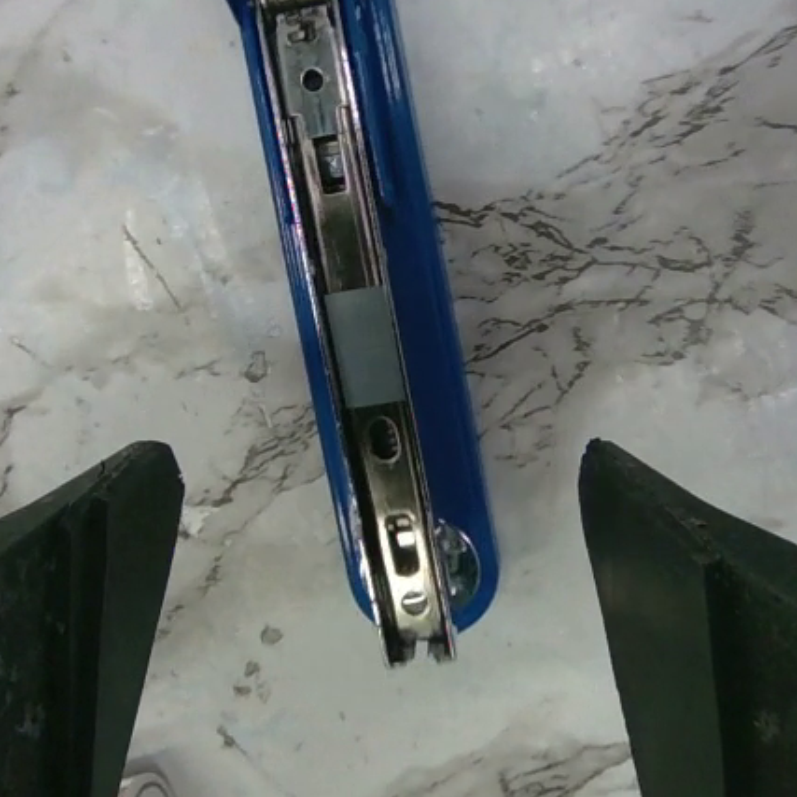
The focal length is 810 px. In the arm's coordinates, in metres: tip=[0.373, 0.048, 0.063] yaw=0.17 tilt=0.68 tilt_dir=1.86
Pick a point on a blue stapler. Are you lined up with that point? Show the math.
Blue stapler: pixel (308, 2)
Going straight down, the gripper lands at: (384, 438)
Error right in the picture ≈ -0.013 m
Error up in the picture ≈ 0.082 m
Picture right, in the arm's axes = (cos(yaw), sin(yaw)) = (cos(0.17), sin(0.17)) = (0.986, 0.169)
Picture up, in the arm's axes = (-sin(yaw), cos(yaw)) = (-0.169, 0.986)
Move = error right * picture right + error up * picture up = -0.013 * (0.986, 0.169) + 0.082 * (-0.169, 0.986) = (-0.027, 0.079) m
Target = tip + move = (0.373, 0.048) + (-0.027, 0.079) = (0.346, 0.127) m
Length of the move = sqrt((-0.027)^2 + 0.079^2) = 0.083 m
Lined up (within 0.02 m)? 0.083 >= 0.02, so no
